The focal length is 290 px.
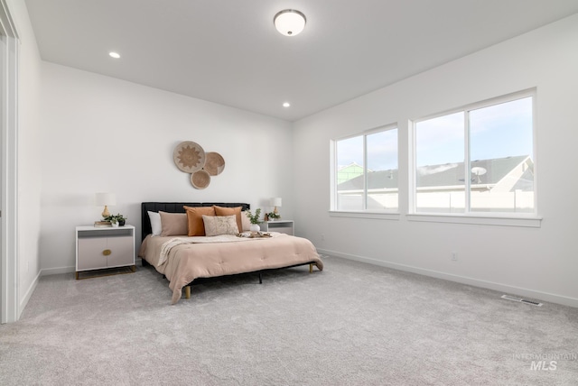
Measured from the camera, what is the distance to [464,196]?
12.4ft

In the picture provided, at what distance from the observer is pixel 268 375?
167cm

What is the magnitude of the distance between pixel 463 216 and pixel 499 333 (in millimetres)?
1732

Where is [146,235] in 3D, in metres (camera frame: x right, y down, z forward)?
(-2.22, 0.67, 4.49)

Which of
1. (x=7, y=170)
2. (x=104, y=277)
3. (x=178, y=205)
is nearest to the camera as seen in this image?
(x=7, y=170)

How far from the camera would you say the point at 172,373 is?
1674mm

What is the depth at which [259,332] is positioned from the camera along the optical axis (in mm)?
2221

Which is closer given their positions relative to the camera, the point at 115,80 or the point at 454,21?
the point at 454,21

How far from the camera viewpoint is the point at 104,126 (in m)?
4.36

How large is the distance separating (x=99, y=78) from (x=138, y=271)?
9.65 feet

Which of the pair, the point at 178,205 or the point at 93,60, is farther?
the point at 178,205

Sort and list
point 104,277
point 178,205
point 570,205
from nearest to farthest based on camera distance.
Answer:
1. point 570,205
2. point 104,277
3. point 178,205

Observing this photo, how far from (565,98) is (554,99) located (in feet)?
0.30

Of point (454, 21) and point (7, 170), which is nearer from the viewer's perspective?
point (7, 170)

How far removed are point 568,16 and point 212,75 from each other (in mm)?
4164

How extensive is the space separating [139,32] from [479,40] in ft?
12.5

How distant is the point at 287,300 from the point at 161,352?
1339 mm

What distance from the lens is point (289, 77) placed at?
4.29 meters

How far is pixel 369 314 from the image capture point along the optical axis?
2.60 metres

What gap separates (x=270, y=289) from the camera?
3328mm

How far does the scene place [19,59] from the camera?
249 centimetres

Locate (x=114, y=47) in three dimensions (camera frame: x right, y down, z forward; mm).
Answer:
(-2134, -1781, 3520)

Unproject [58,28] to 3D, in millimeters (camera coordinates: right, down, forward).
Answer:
(-2534, -1810, 3164)
